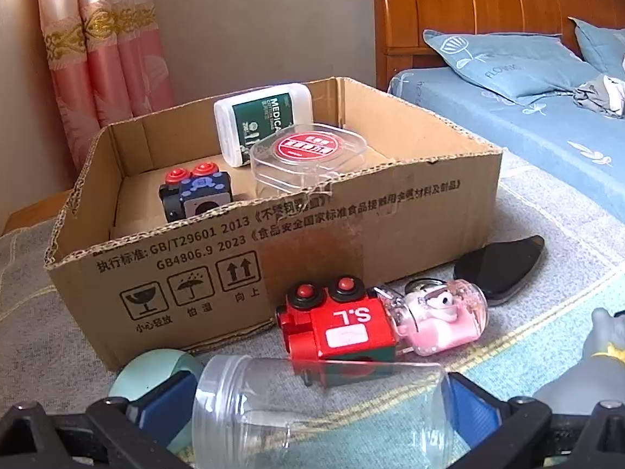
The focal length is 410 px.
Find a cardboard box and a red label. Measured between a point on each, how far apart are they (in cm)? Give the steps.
Cardboard box: pixel (142, 284), depth: about 17.7 cm
Red label: pixel (299, 146), depth: about 27.7 cm
Gap across the image: about 11.8 cm
Depth gap = 27.7 - 17.7 = 10.0 cm
Distance = sqrt(gap across the image^2 + depth gap^2) = sqrt(11.8^2 + 10.0^2) = 15.5 cm
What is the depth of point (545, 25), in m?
1.248
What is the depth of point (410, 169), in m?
0.198
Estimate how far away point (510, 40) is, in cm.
115.7
